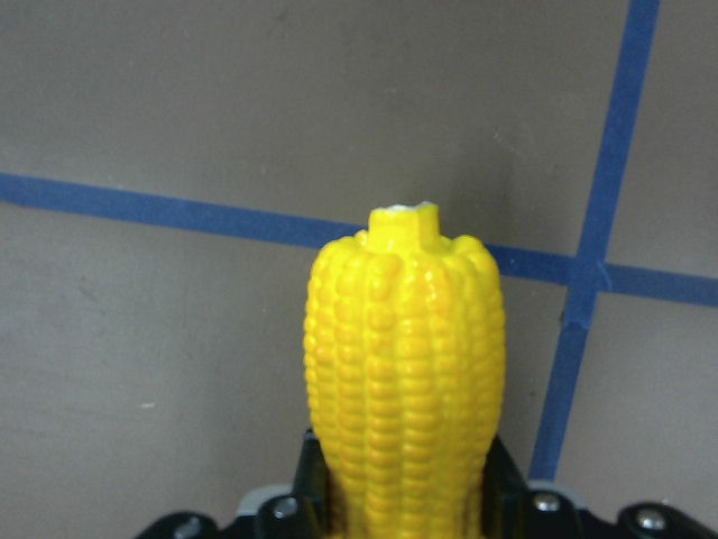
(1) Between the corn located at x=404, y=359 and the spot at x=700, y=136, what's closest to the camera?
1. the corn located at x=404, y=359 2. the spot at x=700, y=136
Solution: 1.
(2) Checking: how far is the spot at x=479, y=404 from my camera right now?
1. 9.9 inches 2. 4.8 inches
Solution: 2.
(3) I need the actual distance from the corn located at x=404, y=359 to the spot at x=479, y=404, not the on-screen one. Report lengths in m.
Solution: 0.023 meters
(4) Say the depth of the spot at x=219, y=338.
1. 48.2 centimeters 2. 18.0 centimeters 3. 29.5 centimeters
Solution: 2.
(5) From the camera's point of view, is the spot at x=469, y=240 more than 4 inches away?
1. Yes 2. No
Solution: 1.
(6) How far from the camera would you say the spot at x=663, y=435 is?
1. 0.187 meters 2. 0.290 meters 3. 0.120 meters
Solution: 1.
